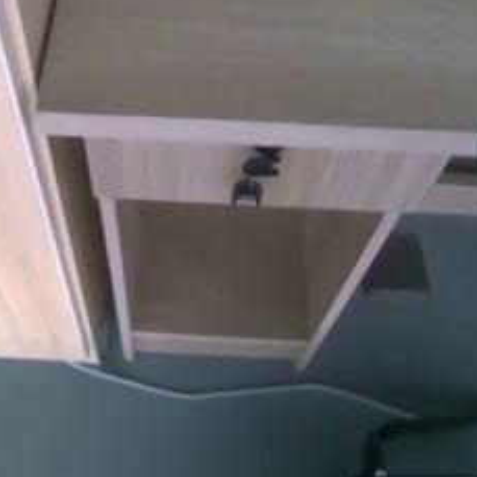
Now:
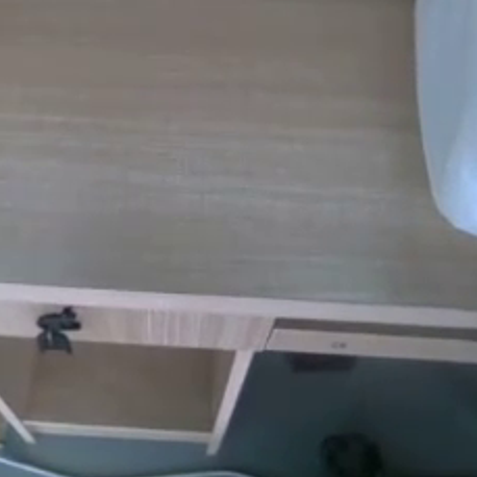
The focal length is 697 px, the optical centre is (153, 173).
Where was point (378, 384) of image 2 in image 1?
[452, 305]
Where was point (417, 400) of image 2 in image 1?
out of view
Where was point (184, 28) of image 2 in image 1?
out of view
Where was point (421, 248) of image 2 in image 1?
out of view
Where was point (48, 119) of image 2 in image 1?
out of view
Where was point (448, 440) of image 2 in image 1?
out of view
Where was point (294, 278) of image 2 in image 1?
out of view
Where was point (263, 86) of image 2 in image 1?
out of view
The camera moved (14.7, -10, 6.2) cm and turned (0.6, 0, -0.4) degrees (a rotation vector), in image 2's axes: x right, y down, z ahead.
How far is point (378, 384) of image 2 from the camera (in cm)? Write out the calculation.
Same point in image 1: (452, 305)
Lens distortion: small
Without the rotation = (452, 305) rotated by (-0.6, 0, 0.4) degrees = (452, 315)
Shift in x = 452 − 378 = 74 px
Pixels from centre = 452 − 153 = 299 px
Depth = (focal length × move right − pixels from centre × move ahead) ÷ shift = (697 × 14.7 − 299 × 6.2) ÷ 74 = (10245.9 − 1853.8) ÷ 74 = 8392.1 ÷ 74 = 113.4 cm
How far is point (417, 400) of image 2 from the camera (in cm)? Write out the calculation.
Same point in image 1: out of view, so can't triangulate
Depth ≈ 110.7 cm
